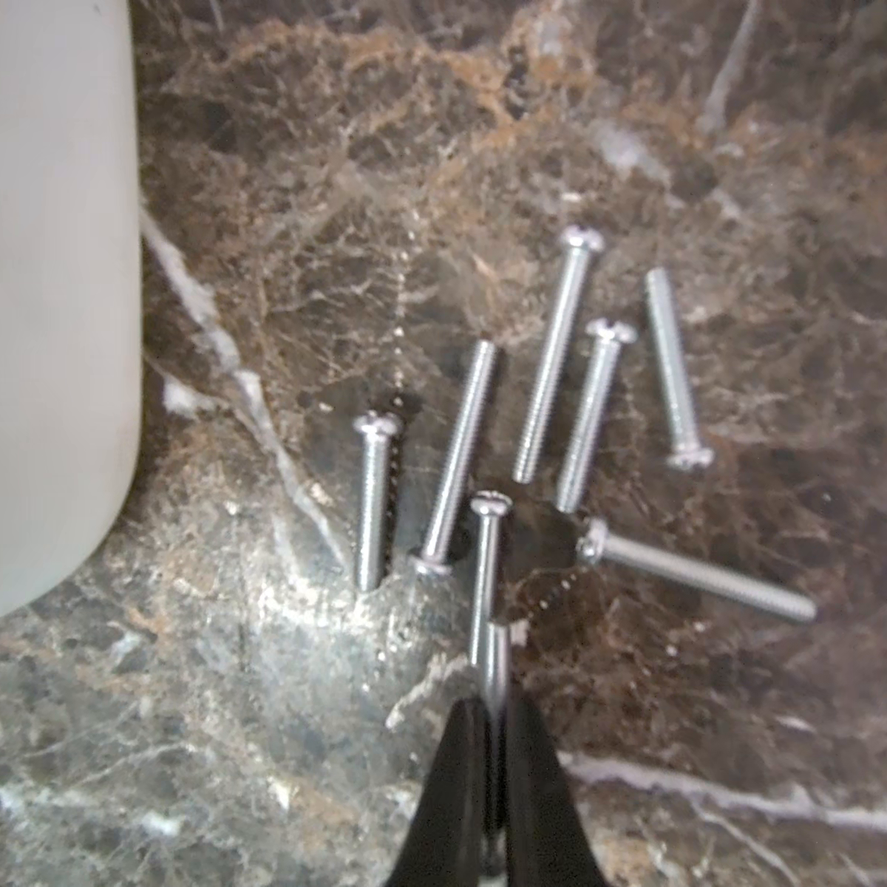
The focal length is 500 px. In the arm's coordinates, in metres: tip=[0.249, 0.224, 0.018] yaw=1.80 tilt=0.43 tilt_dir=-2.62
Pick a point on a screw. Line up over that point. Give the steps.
Screw: pixel (486, 569)
Going straight down, the gripper lands at: (489, 729)
Error right in the picture ≈ -0.002 m
Error up in the picture ≈ 0.028 m
Picture right, in the arm's axes = (cos(yaw), sin(yaw)) = (cos(1.80), sin(1.80)) = (-0.227, 0.974)
Picture up, in the arm's axes = (-sin(yaw), cos(yaw)) = (-0.974, -0.227)
Move = error right × picture right + error up × picture up = -0.002 × (-0.227, 0.974) + 0.028 × (-0.974, -0.227) = (-0.027, -0.008) m
New position = tip + move = (0.249, 0.224) + (-0.027, -0.008) = (0.222, 0.216) m
Distance to move = √((-0.027)² + (-0.008)²) = 0.028 m
Lined up before the move (within 0.02 m)? 0.028 ≥ 0.02, so no
